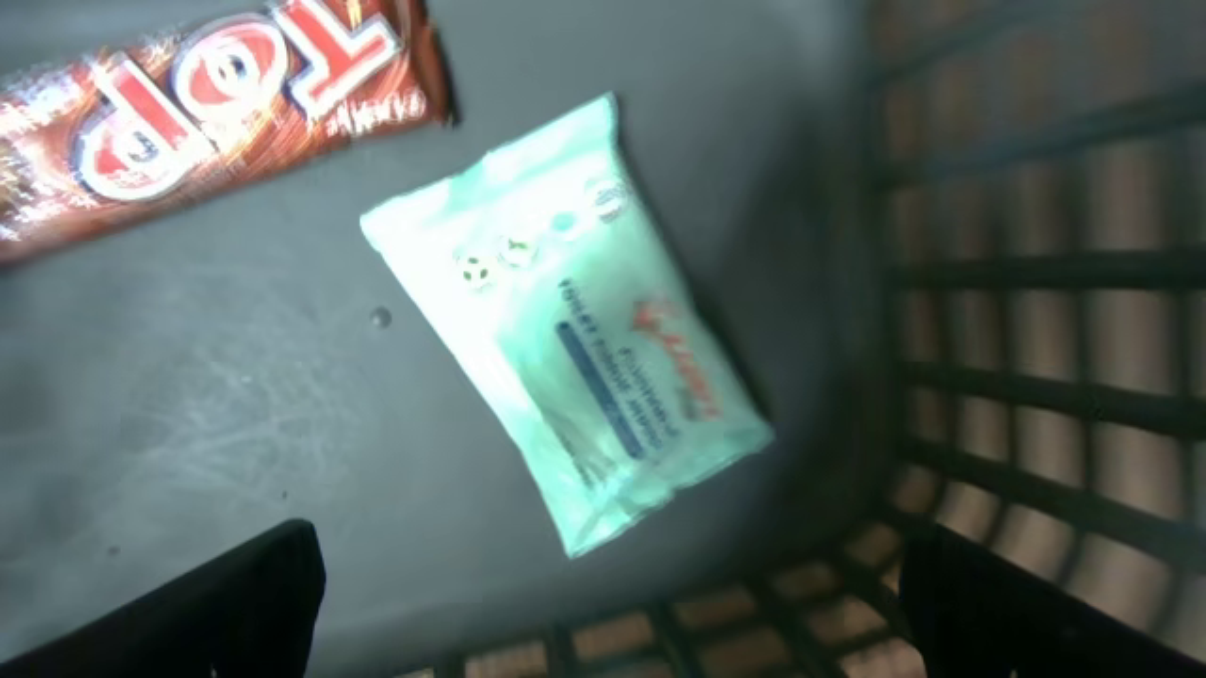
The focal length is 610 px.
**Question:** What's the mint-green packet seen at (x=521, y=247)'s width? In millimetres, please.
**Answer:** 74 mm

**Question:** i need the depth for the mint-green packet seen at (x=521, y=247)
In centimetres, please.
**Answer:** 18.7 cm

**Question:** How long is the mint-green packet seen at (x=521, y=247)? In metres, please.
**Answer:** 0.125 m

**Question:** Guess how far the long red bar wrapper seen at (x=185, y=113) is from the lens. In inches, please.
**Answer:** 6.5 in

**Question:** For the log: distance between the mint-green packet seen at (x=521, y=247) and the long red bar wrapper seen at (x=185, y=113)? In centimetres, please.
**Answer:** 9.8 cm

